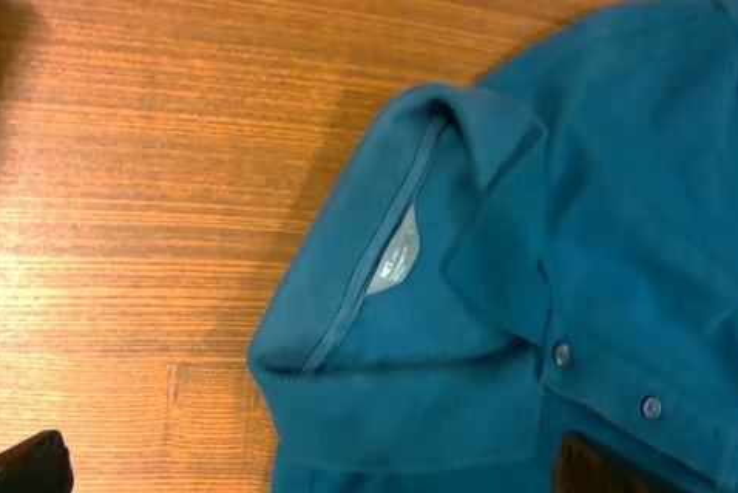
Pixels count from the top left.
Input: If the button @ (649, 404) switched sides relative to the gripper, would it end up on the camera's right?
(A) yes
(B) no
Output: (B)
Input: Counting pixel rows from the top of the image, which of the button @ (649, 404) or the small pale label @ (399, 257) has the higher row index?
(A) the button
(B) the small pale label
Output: (A)
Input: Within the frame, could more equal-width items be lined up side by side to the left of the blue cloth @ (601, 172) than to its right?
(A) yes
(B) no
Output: (A)
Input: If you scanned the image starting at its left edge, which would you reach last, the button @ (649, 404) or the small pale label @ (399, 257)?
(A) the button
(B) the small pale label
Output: (A)
